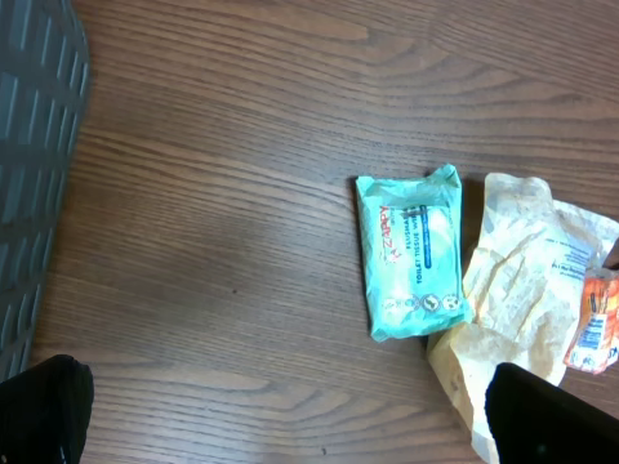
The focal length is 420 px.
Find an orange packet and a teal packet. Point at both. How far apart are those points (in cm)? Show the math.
Orange packet: at (595, 348), depth ≈ 30.9 cm
Teal packet: at (408, 208), depth ≈ 30.6 cm
Difference in the image plane ≈ 17.6 cm
Depth difference = 30.9 - 30.6 = 0.3 cm
Distance = √(difference in the image plane² + depth difference²) = √(17.6² + 0.3²) = 17.6 cm
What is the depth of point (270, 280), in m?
0.325
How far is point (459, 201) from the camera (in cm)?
30.4
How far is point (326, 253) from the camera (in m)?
0.328
